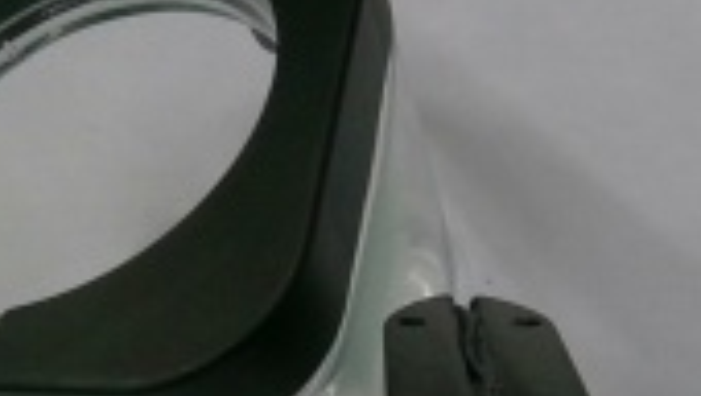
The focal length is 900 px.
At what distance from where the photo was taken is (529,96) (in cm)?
19.9

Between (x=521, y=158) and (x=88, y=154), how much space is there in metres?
0.102

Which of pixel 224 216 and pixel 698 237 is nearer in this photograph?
pixel 224 216

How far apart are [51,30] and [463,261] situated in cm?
8.6

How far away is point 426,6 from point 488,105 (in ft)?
0.115

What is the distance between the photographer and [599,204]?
180mm

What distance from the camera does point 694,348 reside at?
0.159 m

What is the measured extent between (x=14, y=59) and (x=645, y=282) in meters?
0.117

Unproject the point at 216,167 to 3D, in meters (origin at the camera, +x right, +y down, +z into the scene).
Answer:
(-0.030, -0.006, 0.207)

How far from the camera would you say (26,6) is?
0.140 metres

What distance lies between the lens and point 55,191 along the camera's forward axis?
214 mm

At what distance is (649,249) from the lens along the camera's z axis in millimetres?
172

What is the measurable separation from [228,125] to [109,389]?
5.27 inches

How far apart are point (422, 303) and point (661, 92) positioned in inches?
4.05

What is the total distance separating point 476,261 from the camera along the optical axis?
0.179 meters

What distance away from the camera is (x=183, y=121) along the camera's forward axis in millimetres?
218

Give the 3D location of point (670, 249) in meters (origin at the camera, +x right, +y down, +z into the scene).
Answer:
(0.062, 0.010, 0.171)

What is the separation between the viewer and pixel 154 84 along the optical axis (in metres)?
0.227

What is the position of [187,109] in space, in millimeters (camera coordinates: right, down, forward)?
(-38, -20, 220)
